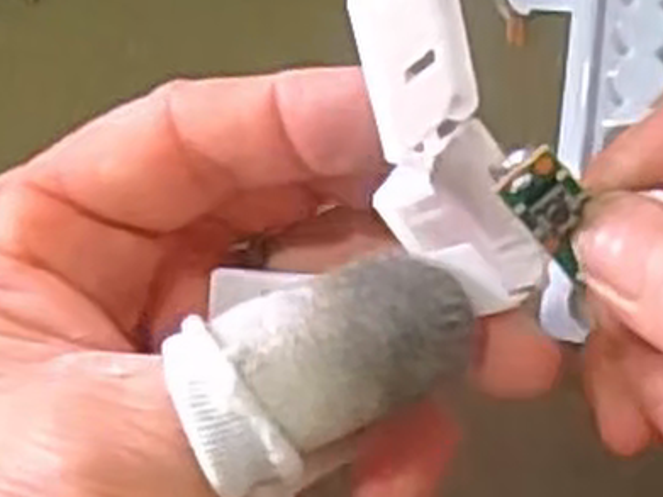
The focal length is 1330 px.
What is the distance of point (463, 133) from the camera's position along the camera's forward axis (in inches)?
7.88

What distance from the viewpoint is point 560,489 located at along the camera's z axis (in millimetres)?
292

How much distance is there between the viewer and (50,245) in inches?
8.36

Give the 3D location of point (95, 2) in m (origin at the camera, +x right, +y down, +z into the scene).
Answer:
(-0.052, -0.055, 0.306)

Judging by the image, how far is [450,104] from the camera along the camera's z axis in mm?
196

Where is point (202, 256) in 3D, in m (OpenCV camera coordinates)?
(-0.022, 0.001, 0.234)

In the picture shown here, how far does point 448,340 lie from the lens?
0.193 meters

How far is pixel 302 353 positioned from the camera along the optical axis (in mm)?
192

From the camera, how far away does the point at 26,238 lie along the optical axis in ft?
0.690

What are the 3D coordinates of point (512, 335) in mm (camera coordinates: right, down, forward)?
(27, 13, 200)

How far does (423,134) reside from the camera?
7.59 inches

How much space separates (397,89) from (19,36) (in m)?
0.146

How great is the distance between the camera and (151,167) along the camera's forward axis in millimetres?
212
